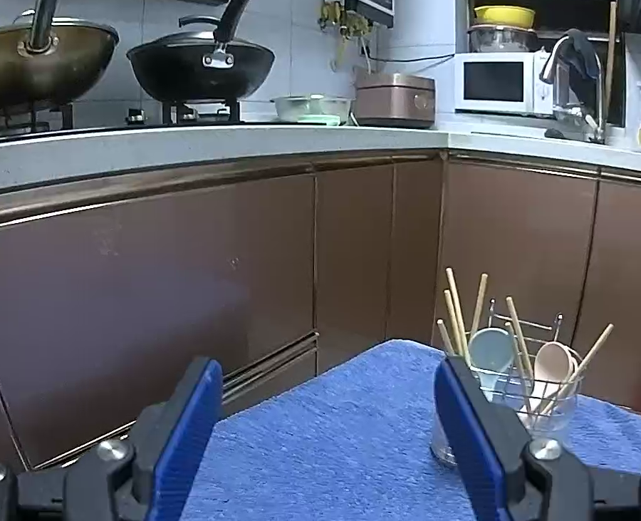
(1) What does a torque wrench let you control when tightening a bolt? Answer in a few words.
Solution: How much torque is applied
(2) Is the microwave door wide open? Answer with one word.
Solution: No
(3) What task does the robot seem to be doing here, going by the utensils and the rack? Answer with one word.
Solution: Organizing
(4) How much extra depth does the spot at pixel (329, 395) have over the spot at pixel (156, 475) in cm?
Solution: 49.4 centimeters
(5) distance from camera to the spot at pixel (591, 88) in cm?
Solution: 123.9 centimeters
(6) How far does the spot at pixel (332, 6) lie from the point of view of this shot in cm?
Solution: 146.1 centimeters
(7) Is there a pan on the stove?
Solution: Yes, there are pans sitting on the stove burners.
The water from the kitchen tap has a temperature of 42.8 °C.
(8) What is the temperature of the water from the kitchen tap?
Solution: The water from the kitchen tap is at 42.8 °C.
(9) Compute the depth of the holder at pixel (539, 413) in camera coordinates. [cm]
Solution: 36.1 centimeters
